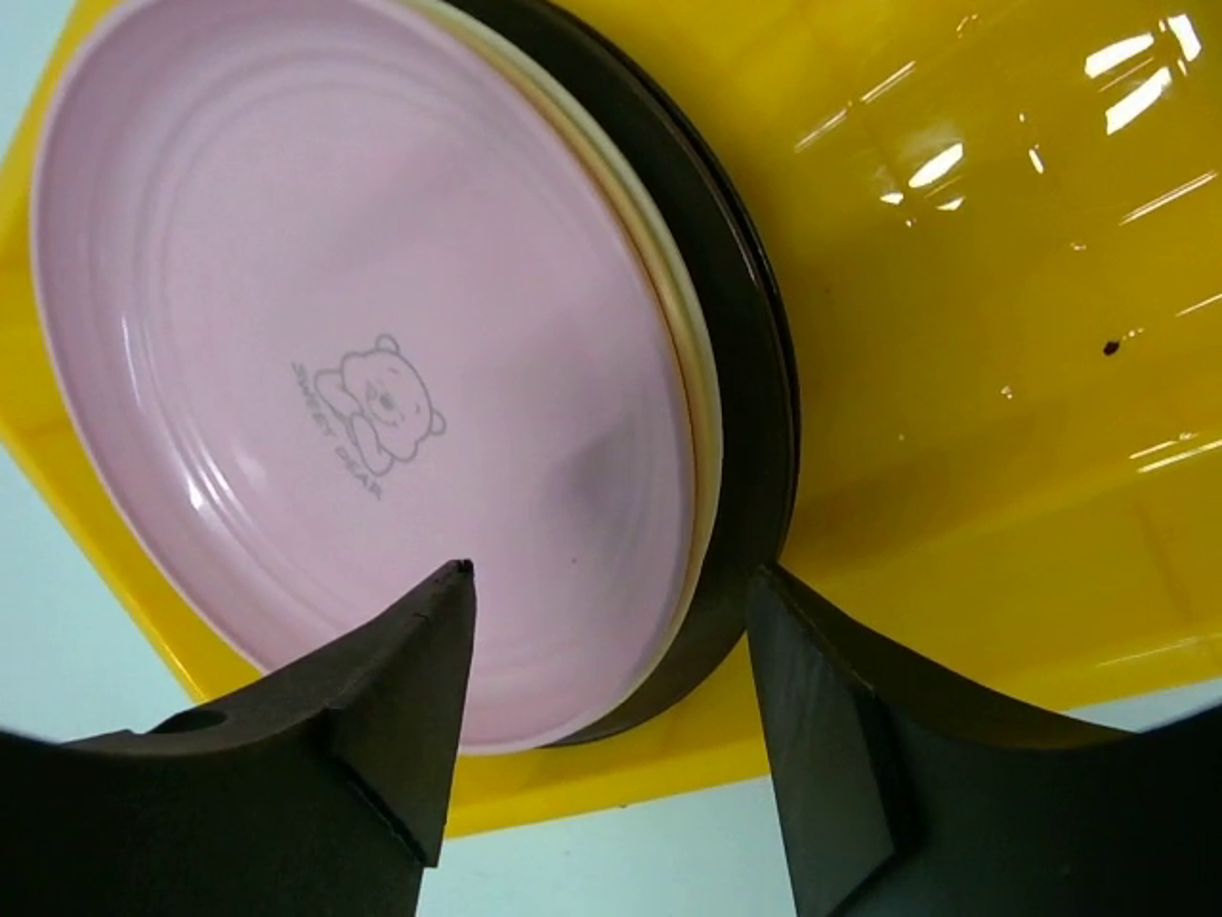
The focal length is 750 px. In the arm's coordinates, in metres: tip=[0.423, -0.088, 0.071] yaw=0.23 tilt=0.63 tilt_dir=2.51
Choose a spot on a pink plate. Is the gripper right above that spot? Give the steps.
Pink plate: pixel (358, 335)
Going straight down, the gripper lands at: (645, 540)
Offset right in the picture ~ -0.087 m
Offset up in the picture ~ 0.035 m
Picture right, in the arm's axes = (cos(yaw), sin(yaw)) = (cos(0.23), sin(0.23)) = (0.974, 0.228)
Picture up, in the arm's axes = (-sin(yaw), cos(yaw)) = (-0.228, 0.974)
Move = offset right * picture right + offset up * picture up = -0.087 * (0.974, 0.228) + 0.035 * (-0.228, 0.974) = (-0.093, 0.014) m
Target = tip + move = (0.423, -0.088) + (-0.093, 0.014) = (0.330, -0.074) m
Distance to move = sqrt((-0.093)**2 + 0.014**2) = 0.094 m
Lined up (within 0.02 m)? 0.094 >= 0.02, so no
